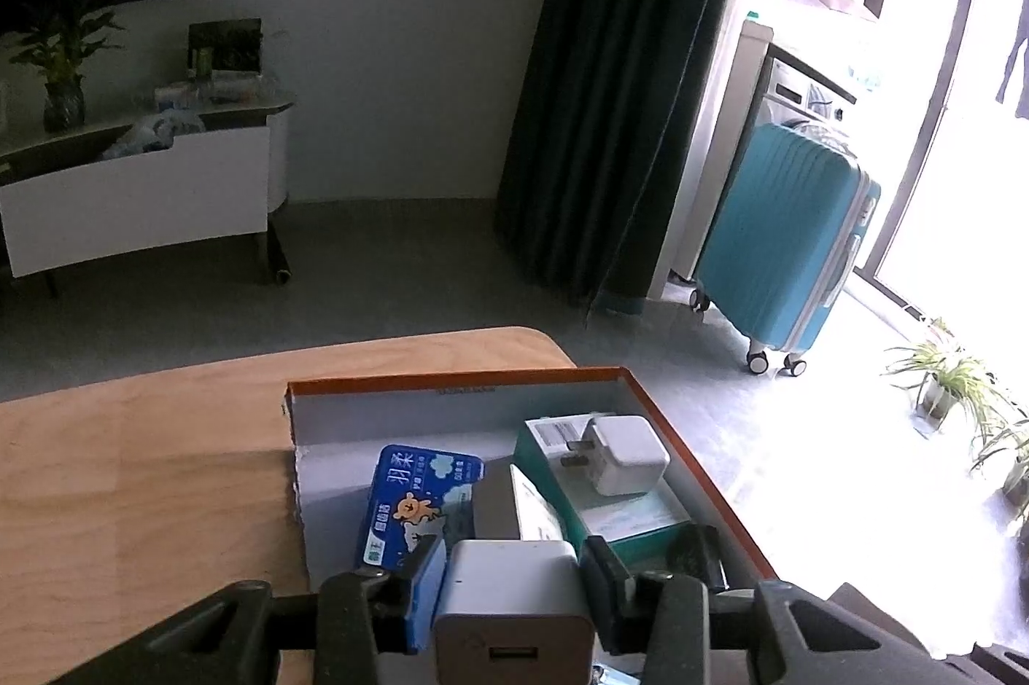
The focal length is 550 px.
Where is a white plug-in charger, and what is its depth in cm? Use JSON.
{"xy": [514, 626], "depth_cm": 11.3}
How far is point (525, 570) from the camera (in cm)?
12.9
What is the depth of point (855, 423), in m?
1.31
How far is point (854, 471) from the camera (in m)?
1.13
